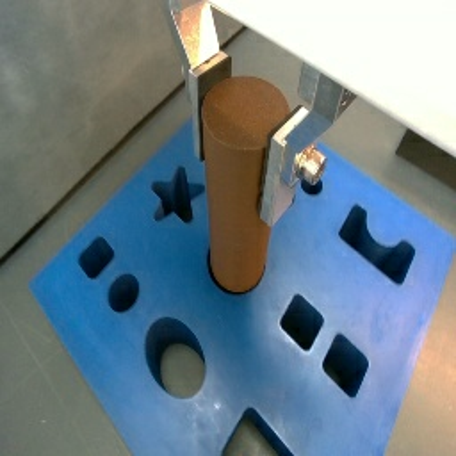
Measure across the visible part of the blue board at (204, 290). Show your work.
Actual size: about 25.0 cm
Endpoints: (70, 243), (413, 363)
Size in pixels = sqrt((413 - 70)^2 + (363 - 243)^2) = 363 px
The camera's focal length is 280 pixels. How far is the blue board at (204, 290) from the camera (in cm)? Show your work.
Distance = focal length * actual size / size in pixels = 280 * 25.0 / 363 = 19.3 cm
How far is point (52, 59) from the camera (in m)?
0.277
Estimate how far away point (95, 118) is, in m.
0.305
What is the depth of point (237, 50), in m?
0.401
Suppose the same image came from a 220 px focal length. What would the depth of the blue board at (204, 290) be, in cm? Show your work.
Distance = focal length * actual size / size in pixels = 220 * 25.0 / 363 = 15.2 cm
